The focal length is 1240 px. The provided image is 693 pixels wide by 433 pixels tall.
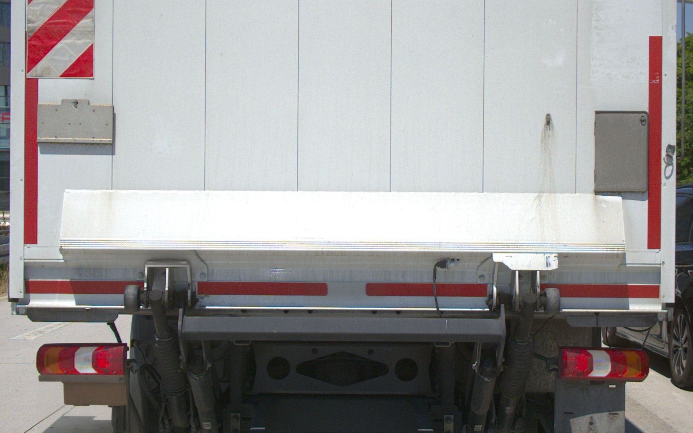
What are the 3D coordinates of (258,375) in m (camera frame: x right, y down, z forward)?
(-0.37, 0.69, 5.28)

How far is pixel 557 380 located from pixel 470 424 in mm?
786

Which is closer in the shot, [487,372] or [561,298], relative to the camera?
[561,298]

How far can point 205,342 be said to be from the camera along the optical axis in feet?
22.6

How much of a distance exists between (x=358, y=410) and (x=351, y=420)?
0.10m

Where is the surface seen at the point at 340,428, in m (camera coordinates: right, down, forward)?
(-0.02, 0.91, 5.25)

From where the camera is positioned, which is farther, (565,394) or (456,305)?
(565,394)

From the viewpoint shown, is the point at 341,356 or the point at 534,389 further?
the point at 534,389

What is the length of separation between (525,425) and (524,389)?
0.74 m

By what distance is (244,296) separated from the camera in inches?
183

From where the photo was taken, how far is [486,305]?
464 cm

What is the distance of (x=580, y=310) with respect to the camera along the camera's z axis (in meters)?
4.62

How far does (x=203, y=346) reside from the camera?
690cm

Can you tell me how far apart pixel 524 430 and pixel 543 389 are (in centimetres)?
100

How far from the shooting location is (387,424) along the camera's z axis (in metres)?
5.21

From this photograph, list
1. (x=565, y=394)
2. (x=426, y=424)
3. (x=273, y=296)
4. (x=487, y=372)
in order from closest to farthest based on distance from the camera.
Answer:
(x=273, y=296) < (x=426, y=424) < (x=565, y=394) < (x=487, y=372)

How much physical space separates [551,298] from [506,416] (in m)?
0.67

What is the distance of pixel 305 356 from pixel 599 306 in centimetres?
125

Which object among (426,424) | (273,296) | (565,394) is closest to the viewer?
(273,296)

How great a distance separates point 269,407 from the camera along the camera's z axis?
17.2ft

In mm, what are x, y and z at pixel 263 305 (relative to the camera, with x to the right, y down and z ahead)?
(-304, 348, 4635)

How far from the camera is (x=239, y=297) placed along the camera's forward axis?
15.3ft

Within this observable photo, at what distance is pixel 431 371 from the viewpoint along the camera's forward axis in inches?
247
